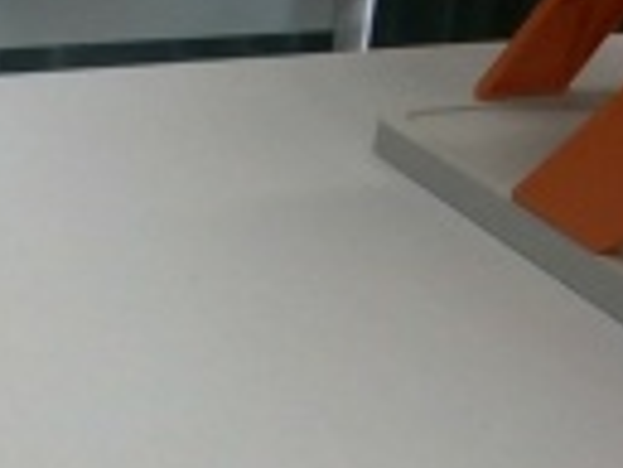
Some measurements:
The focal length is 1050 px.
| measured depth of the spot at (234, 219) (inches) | 12 |
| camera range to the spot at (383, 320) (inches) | 11 |
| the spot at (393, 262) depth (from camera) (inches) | 12 |
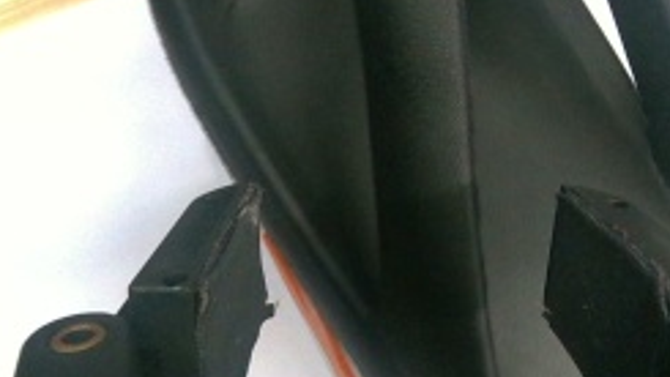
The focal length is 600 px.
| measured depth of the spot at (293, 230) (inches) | 6 |
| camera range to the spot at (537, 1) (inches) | 8 |
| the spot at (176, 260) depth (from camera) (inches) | 3 |
